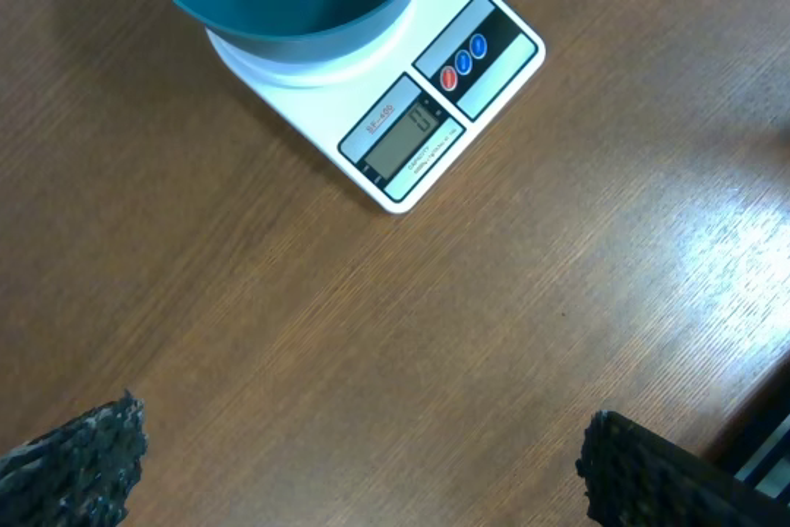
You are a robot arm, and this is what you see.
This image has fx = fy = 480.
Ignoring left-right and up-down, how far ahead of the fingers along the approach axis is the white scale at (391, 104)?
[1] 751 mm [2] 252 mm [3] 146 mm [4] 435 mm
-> [2] 252 mm
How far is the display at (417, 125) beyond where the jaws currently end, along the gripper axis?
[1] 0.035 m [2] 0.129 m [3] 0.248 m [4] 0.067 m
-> [3] 0.248 m
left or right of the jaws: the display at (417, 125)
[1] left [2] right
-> [2] right
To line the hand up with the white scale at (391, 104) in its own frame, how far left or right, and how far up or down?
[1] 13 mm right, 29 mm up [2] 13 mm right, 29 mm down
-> [1] 13 mm right, 29 mm up
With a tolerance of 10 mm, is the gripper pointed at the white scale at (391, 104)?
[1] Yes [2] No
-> [2] No
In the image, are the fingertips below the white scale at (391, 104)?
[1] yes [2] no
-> [1] yes
